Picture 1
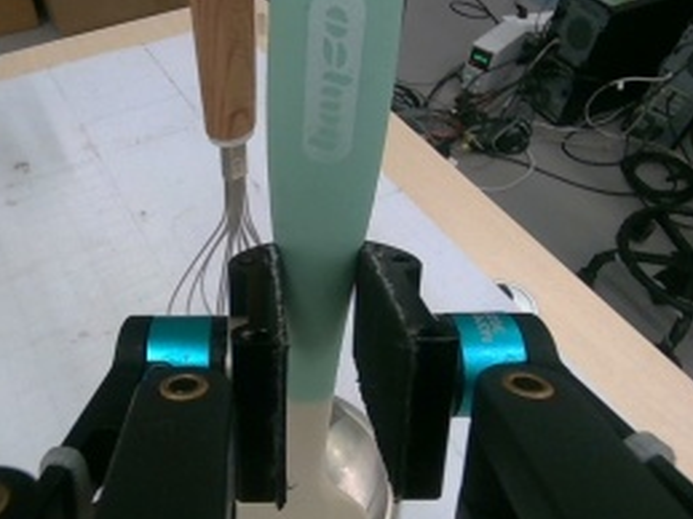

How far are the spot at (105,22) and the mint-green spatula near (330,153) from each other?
218.0 cm
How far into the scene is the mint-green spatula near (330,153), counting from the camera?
9.5 cm
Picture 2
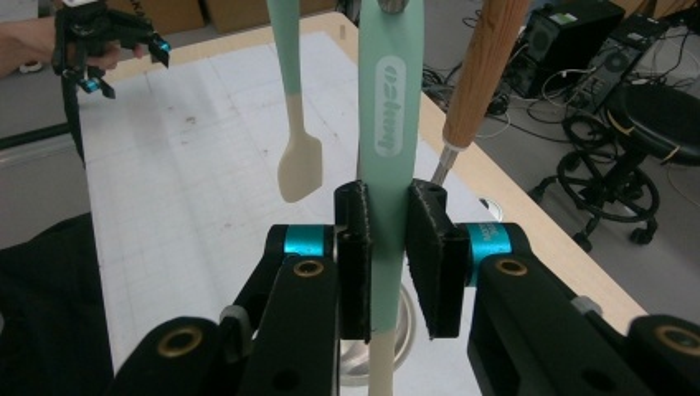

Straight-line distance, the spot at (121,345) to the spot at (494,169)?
57.3 cm
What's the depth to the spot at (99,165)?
55.0 cm
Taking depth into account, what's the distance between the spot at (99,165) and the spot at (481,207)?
58.2 cm
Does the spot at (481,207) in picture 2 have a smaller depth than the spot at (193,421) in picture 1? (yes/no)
no
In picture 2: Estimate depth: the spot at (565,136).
155.5 cm
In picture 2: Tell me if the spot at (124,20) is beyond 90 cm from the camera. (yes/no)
no
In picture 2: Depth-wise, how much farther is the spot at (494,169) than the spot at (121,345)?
19.8 cm
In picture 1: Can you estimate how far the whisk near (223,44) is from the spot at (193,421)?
15.4 cm
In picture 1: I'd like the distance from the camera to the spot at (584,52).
163.6 cm
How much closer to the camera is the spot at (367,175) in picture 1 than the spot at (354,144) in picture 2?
49.4 cm
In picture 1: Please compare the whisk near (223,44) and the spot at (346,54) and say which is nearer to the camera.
the spot at (346,54)
